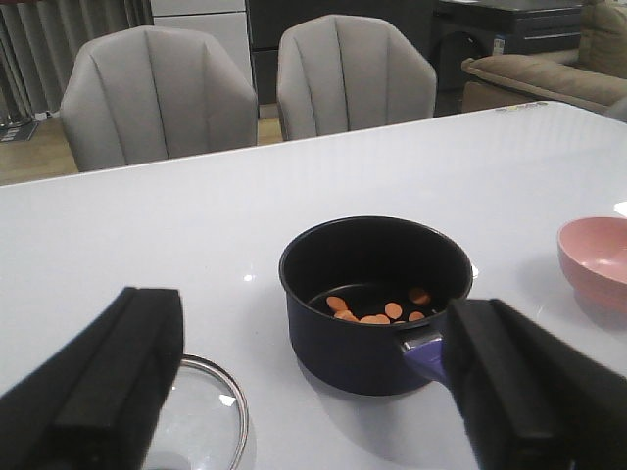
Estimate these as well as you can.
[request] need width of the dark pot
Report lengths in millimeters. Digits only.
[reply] 147
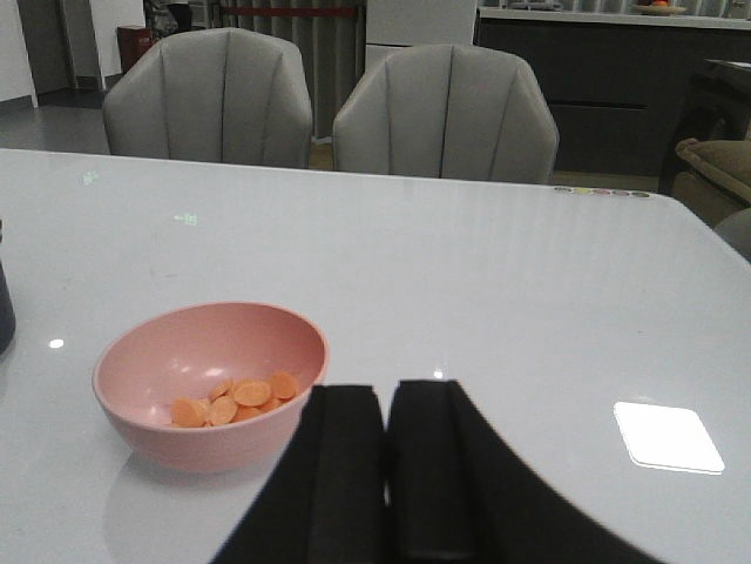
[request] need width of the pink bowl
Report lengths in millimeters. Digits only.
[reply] 126
